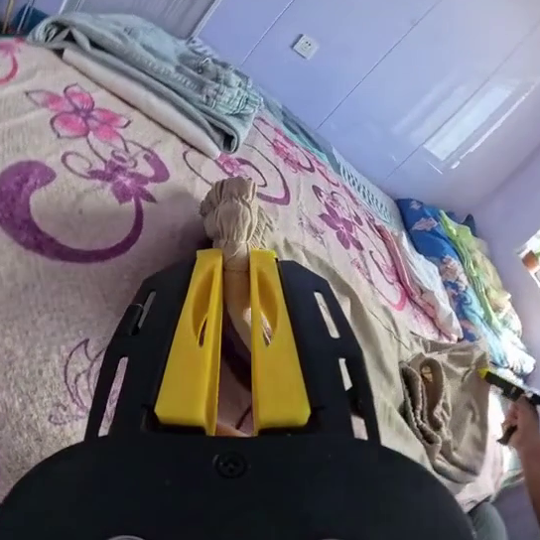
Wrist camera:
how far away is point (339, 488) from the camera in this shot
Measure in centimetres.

Approximately 4.6 centimetres.

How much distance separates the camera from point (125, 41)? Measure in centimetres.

Approximately 34.6 centimetres.

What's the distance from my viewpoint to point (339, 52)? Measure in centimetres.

Approximately 140.6 centimetres.

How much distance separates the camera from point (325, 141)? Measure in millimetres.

Approximately 1669 millimetres.

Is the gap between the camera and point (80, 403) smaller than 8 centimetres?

No.

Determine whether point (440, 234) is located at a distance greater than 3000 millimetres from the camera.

No.

